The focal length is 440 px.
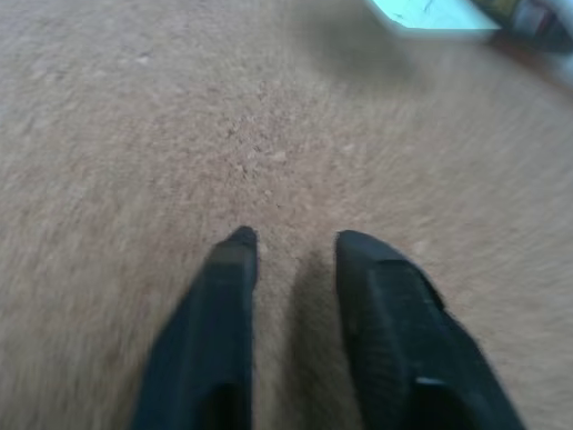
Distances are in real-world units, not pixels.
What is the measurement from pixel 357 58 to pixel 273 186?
0.089 m

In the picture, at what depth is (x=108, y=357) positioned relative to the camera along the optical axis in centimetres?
8.6

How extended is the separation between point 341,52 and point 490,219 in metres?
0.092

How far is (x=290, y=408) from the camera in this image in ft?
0.290

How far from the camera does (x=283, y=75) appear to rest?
16.3 cm

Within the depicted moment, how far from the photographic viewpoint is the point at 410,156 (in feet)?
0.495

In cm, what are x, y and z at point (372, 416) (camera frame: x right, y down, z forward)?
(1.5, 3.6, 8.0)

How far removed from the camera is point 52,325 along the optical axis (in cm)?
8.7

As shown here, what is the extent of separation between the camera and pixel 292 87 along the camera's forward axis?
0.525 feet

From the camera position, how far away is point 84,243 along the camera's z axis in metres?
0.100

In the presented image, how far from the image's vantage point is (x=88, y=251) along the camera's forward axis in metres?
0.098

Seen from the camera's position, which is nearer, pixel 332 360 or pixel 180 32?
pixel 332 360

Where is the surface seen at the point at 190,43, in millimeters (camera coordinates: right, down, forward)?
(-36, -65, 162)

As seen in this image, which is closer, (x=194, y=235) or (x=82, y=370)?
(x=82, y=370)

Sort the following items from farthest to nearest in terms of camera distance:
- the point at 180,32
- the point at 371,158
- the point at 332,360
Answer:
the point at 180,32
the point at 371,158
the point at 332,360

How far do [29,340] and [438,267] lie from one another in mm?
101

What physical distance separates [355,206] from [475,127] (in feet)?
0.249

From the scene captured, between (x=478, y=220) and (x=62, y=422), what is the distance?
123 millimetres

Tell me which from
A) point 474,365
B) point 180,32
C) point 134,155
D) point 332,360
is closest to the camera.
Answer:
point 474,365

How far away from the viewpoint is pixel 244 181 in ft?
0.408

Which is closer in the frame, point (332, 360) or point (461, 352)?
point (461, 352)

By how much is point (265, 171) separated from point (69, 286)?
62mm

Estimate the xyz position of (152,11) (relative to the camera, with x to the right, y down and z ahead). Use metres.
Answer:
(-0.054, -0.082, 0.171)
